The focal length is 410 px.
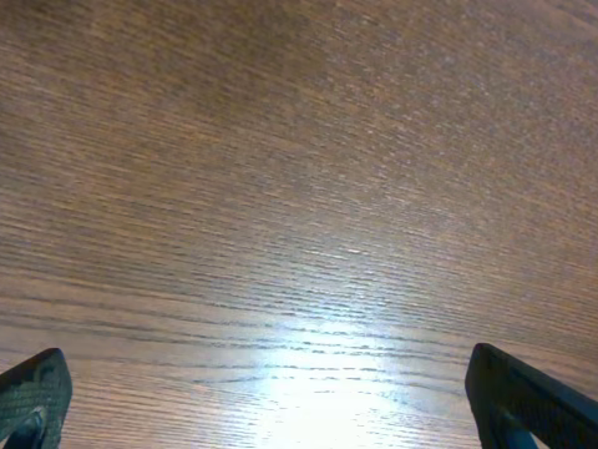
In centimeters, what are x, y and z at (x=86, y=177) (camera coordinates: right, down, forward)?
(-6.7, -1.5, 12.4)

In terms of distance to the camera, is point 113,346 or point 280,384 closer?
point 113,346

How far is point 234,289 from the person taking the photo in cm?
14.9

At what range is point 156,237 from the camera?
5.32 inches

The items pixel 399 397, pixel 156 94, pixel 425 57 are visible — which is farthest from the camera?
pixel 399 397

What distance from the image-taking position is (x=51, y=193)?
0.122 m

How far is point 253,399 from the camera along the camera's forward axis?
0.165 metres

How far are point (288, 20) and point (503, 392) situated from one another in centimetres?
11.7

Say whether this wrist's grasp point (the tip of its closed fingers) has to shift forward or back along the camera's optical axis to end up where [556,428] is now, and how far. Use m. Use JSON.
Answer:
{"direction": "back", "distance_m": 0.025}

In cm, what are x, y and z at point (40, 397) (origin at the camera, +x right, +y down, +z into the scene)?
(-5.4, 3.6, 8.0)

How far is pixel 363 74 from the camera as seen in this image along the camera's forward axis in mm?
140

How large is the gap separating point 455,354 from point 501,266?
4.5cm

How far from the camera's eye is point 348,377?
0.175 m

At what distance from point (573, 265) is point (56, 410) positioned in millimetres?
211

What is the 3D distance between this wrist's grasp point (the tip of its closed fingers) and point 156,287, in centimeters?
6.3

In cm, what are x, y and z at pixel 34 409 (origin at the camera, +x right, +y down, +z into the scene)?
(-5.3, 3.7, 7.7)

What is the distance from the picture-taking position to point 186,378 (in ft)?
0.503

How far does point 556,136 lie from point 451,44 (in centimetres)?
6.2

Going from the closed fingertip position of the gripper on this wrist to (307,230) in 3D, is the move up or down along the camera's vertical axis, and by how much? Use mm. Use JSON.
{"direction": "up", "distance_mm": 32}

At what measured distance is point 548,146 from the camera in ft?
0.559

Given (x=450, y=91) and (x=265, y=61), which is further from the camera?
(x=450, y=91)

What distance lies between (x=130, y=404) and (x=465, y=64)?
0.583 feet

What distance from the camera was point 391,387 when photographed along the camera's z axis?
18.4 centimetres

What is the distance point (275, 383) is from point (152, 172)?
0.098 meters

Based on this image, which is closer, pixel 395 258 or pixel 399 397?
pixel 395 258

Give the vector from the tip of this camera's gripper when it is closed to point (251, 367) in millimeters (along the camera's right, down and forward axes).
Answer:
(-12, 23, 65)

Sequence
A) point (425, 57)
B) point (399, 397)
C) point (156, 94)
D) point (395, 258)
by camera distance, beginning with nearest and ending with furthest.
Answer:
1. point (156, 94)
2. point (425, 57)
3. point (395, 258)
4. point (399, 397)
